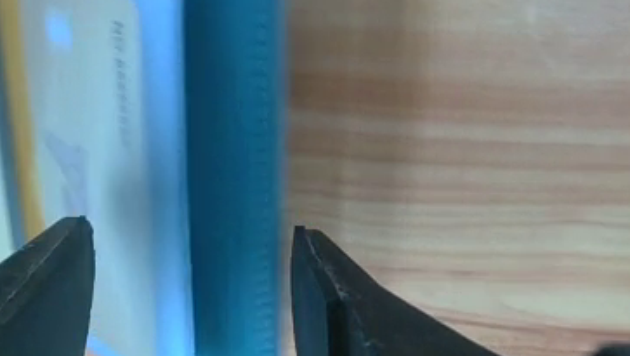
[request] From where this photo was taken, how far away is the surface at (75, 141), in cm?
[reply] 15.1 centimeters
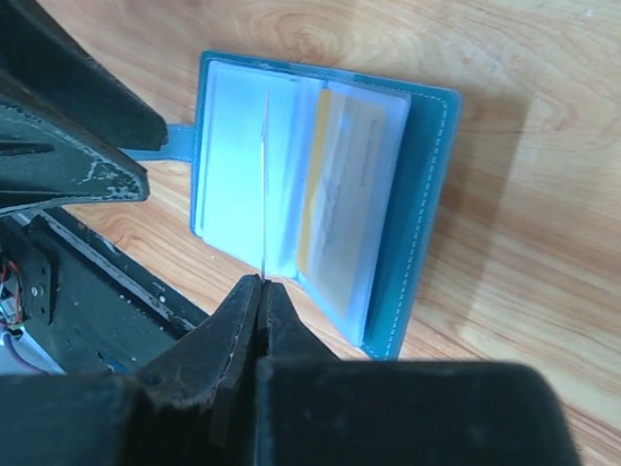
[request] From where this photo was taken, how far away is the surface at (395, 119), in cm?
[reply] 16.0 centimeters
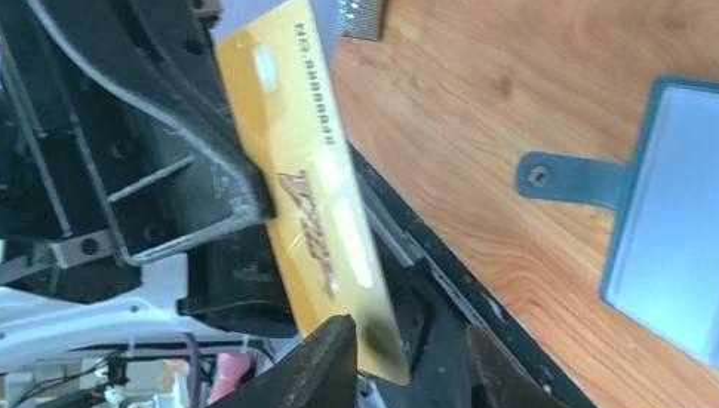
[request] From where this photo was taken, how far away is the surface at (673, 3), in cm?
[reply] 26.5 centimeters
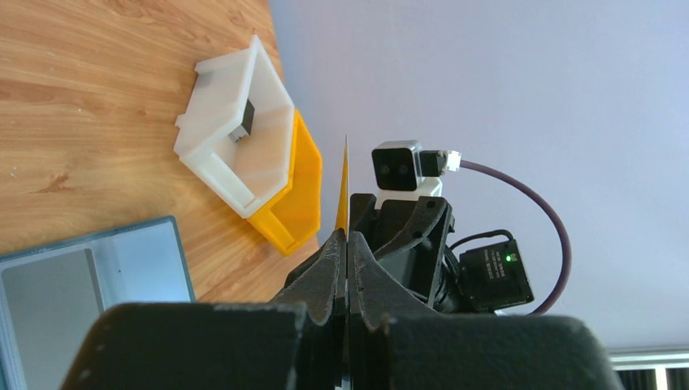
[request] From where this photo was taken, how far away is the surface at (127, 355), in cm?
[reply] 3.1 centimeters
